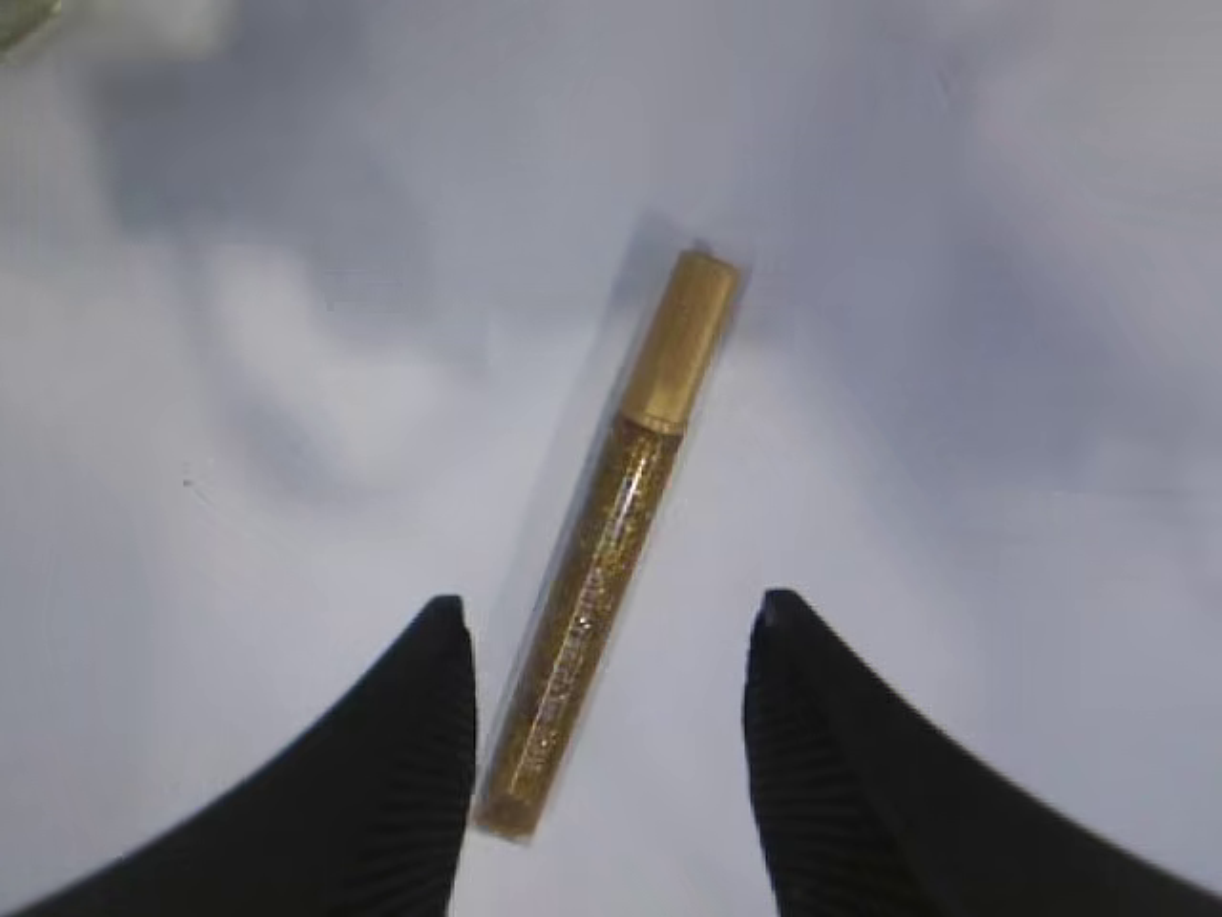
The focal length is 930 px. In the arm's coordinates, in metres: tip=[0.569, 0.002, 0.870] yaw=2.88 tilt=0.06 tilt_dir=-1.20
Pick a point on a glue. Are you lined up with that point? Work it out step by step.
Glue: pixel (608, 545)
Where the gripper would land: (610, 441)
Error right in the picture ≈ 0.000 m
Error up in the picture ≈ -0.021 m
Picture right, in the arm's axes = (cos(yaw), sin(yaw)) = (cos(2.88), sin(2.88)) = (-0.966, 0.259)
Picture up, in the arm's axes = (-sin(yaw), cos(yaw)) = (-0.259, -0.966)
Move = error right * picture right + error up * picture up = 0.000 * (-0.966, 0.259) + (-0.021) * (-0.259, -0.966) = (0.005, 0.020) m
Goal = tip + move = (0.569, 0.002) + (0.005, 0.020) = (0.574, 0.022) m
Distance to move = sqrt(0.005^2 + 0.020^2) = 0.021 m
Lined up (within 0.02 m)? 0.021 >= 0.02, so no
